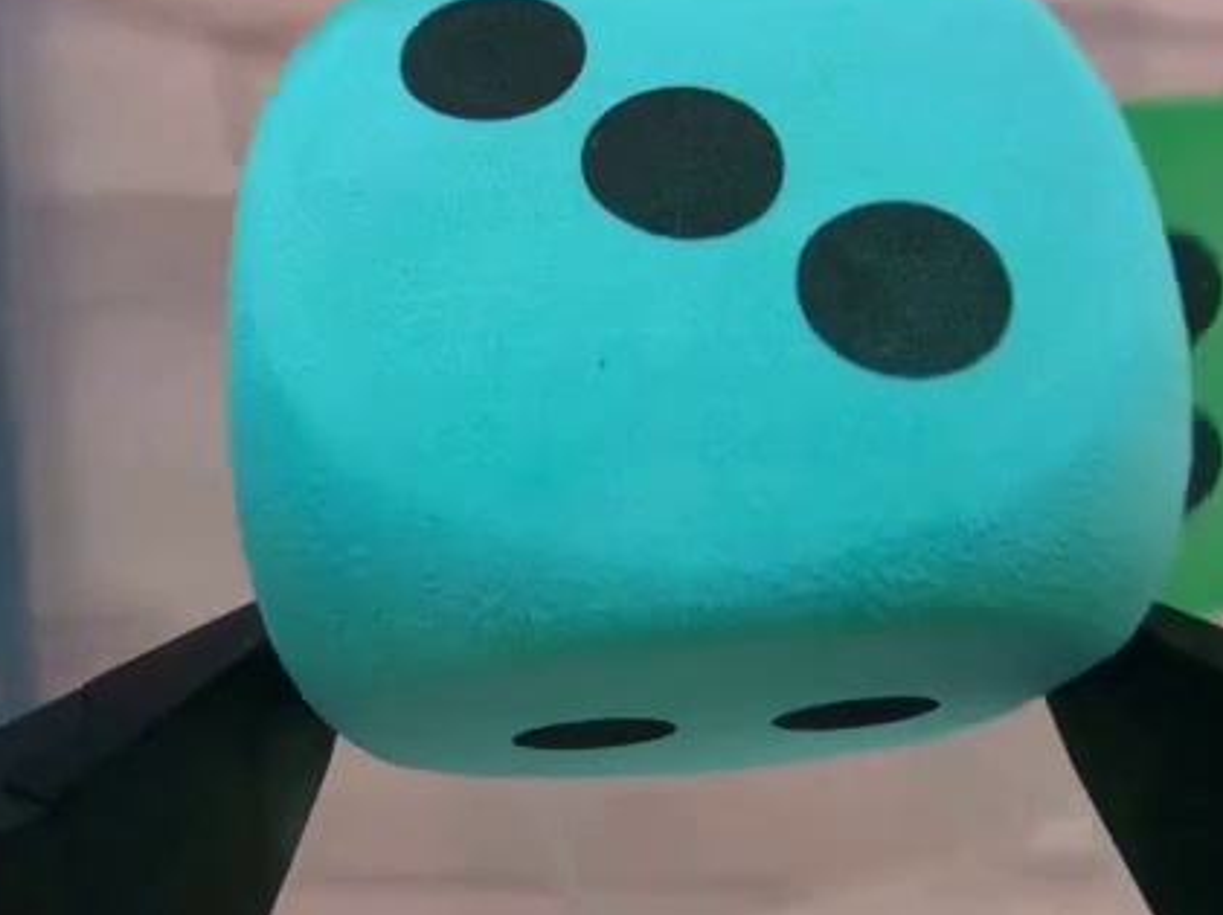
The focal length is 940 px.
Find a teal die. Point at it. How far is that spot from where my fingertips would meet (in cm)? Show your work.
Where the fingertips would meet: pixel (699, 605), depth ≈ 11.0 cm
Teal die: pixel (675, 347), depth ≈ 7.1 cm
Ahead = object depth − fingertip depth = 7.1 − 11.0 = -3.9 cm
Right of the fingertips ≈ -0.5 cm
Down from the fingertips ≈ -2.6 cm
Straight-line distance = √(ahead² + right² + down²) = √((-3.9)² + (-0.5)² + (-2.6)²) = 4.7 cm
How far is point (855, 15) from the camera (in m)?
0.08
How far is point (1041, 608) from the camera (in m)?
0.08
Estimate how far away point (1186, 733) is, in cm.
8.1
